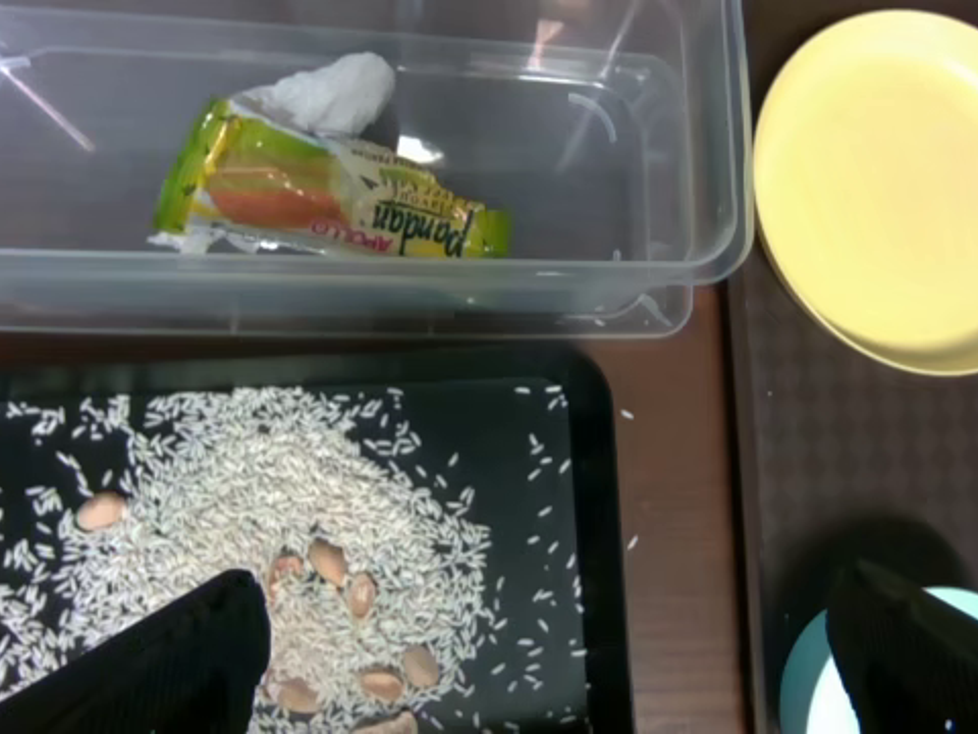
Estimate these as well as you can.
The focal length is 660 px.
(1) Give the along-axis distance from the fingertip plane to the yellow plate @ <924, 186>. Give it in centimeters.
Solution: 27.9 cm ahead.
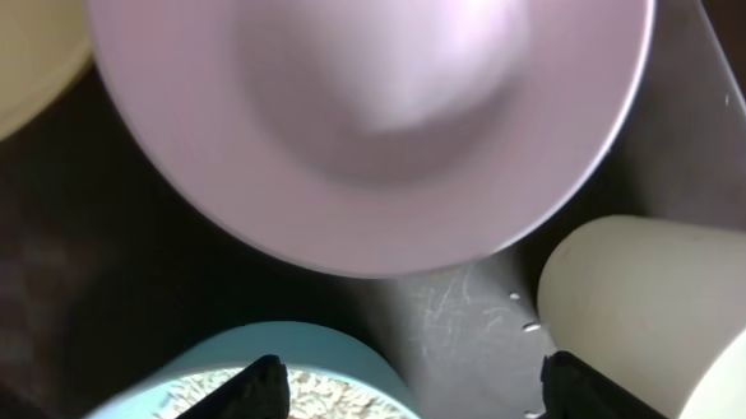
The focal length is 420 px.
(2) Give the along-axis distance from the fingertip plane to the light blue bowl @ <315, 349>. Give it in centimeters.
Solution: 2.6 cm ahead.
